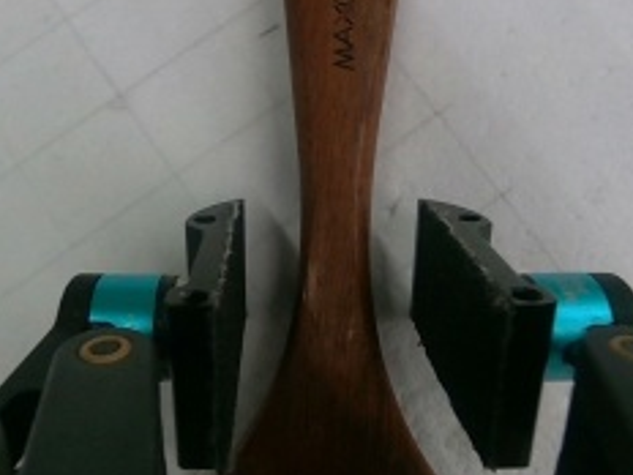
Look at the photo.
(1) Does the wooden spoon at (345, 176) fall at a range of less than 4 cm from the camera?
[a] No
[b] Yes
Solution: a
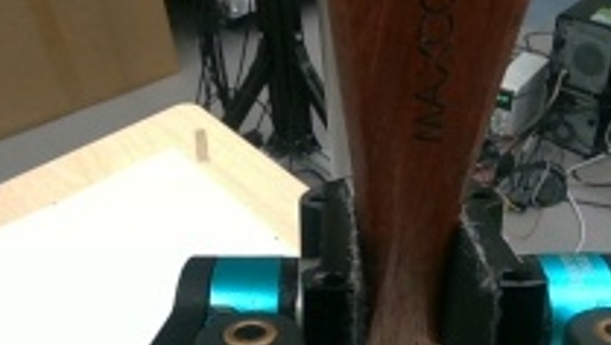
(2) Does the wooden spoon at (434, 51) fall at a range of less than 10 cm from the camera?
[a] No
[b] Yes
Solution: b
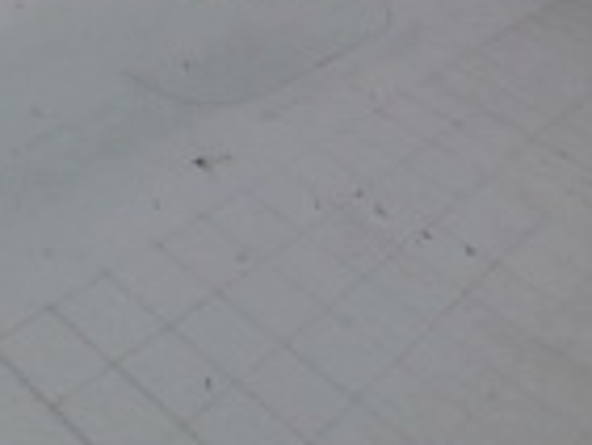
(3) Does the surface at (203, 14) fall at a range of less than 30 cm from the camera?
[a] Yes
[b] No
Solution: b
